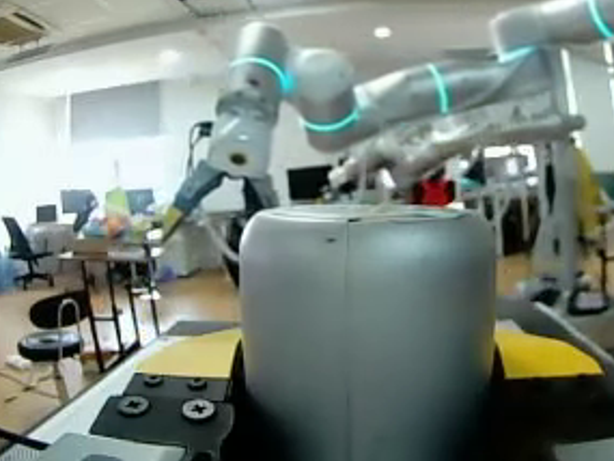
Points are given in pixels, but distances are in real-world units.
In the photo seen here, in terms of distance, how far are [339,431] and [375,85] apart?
2.345ft

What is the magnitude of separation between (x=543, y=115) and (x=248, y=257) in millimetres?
2115

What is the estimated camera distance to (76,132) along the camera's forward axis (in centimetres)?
502.5

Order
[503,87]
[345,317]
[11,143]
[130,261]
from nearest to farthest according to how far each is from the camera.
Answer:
[345,317] → [503,87] → [130,261] → [11,143]

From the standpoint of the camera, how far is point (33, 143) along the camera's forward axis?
5052mm

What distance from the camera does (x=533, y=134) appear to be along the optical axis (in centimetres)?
182.6

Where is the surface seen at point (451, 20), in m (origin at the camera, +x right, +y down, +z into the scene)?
(1.412, -2.064, 4.011)

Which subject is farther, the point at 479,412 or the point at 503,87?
the point at 503,87

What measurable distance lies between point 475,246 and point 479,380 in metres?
0.027

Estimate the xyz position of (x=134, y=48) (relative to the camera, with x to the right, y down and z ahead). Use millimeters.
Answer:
(-1815, -1745, 4157)

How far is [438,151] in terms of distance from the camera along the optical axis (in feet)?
5.242

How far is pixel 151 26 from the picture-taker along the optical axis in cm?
389.7

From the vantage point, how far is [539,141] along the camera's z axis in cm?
185.4

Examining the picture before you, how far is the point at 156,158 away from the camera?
495.6 cm

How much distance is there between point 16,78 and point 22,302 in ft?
8.419

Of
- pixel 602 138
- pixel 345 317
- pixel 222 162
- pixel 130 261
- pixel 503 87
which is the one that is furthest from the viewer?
pixel 602 138

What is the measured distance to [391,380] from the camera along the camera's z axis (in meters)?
0.076

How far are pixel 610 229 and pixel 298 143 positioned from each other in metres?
3.193

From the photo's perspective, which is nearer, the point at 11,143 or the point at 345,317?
the point at 345,317

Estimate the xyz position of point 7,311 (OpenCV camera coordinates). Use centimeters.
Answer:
(-281.4, 89.6, 358.9)

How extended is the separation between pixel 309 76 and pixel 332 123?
0.091 metres

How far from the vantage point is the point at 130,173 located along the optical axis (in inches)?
196.93

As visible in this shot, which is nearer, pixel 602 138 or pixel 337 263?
pixel 337 263
